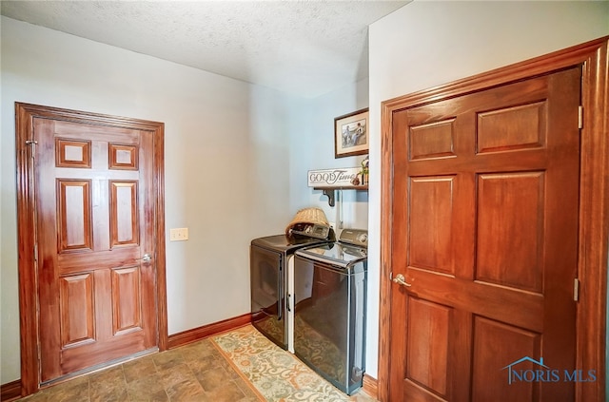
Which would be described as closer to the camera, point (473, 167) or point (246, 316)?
point (473, 167)

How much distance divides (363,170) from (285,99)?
1.47 m

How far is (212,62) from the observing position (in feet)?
7.85

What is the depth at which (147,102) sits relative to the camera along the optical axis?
7.50 feet

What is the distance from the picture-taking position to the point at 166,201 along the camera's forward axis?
2.39 meters

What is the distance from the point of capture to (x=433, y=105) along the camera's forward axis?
1.52 metres

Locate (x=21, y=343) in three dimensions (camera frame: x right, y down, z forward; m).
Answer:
(-1.98, 1.00, 1.82)

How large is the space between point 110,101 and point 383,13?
86.3 inches

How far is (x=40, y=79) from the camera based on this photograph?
187 centimetres

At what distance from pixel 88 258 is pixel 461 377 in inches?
108

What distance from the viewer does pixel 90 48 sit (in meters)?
2.04

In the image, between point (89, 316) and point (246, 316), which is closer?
point (89, 316)

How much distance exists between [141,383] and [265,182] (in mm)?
2065

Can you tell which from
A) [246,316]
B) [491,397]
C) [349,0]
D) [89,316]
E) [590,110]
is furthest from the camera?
[246,316]

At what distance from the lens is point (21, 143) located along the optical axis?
5.90 ft

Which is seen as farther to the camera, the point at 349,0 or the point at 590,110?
the point at 349,0

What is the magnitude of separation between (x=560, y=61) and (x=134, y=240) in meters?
2.98

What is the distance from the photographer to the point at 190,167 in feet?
8.20

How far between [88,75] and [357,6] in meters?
2.08

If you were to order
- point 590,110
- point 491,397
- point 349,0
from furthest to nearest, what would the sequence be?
1. point 349,0
2. point 491,397
3. point 590,110

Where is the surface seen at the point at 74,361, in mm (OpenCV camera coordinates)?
(-1796, 1257, 2027)

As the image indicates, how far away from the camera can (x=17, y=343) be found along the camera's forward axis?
181cm

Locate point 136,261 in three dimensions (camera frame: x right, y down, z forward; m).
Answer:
(-1.48, 0.54, 2.28)
